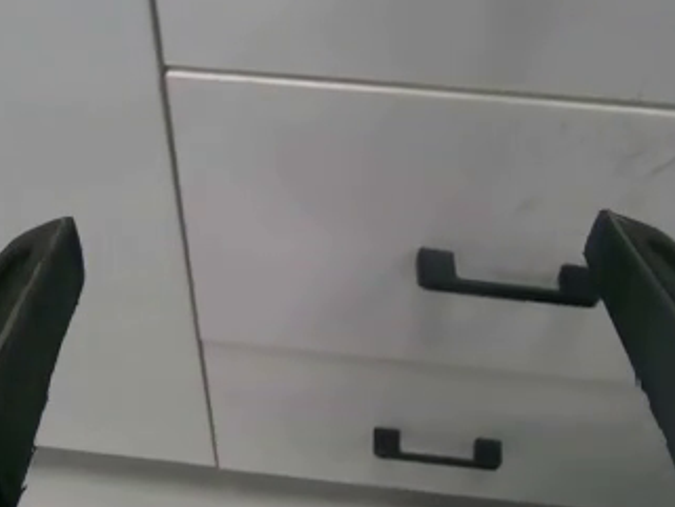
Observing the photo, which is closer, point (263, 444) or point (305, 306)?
point (305, 306)

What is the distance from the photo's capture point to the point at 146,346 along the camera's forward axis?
1.564ft

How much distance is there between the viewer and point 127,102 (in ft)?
1.046

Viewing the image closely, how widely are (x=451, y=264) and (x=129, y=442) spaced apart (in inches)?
14.40

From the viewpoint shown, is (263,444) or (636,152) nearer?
(636,152)

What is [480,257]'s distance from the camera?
1.282 ft

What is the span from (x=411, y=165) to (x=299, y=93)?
6.8 cm

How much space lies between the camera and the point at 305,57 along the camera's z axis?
0.983 feet

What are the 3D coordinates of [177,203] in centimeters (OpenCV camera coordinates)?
(-8.8, -2.7, 37.0)

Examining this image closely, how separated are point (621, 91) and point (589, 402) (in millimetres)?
268

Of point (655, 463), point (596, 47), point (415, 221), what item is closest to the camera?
point (596, 47)

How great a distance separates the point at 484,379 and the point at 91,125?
0.314 meters

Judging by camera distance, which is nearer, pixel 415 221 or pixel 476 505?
pixel 415 221

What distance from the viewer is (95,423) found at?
22.58 inches

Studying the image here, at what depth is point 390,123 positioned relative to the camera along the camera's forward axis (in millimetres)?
323

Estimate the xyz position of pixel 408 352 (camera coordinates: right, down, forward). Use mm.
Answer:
(48, 68, 466)

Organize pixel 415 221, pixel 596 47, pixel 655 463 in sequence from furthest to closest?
pixel 655 463 → pixel 415 221 → pixel 596 47

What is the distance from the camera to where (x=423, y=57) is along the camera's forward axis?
0.979ft

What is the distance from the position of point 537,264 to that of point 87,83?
0.257 metres

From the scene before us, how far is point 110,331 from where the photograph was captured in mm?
465

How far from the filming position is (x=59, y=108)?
12.68 inches

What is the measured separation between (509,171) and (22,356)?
0.931 feet

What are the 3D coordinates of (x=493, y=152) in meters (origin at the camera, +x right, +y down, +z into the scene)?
(0.074, -0.048, 0.335)
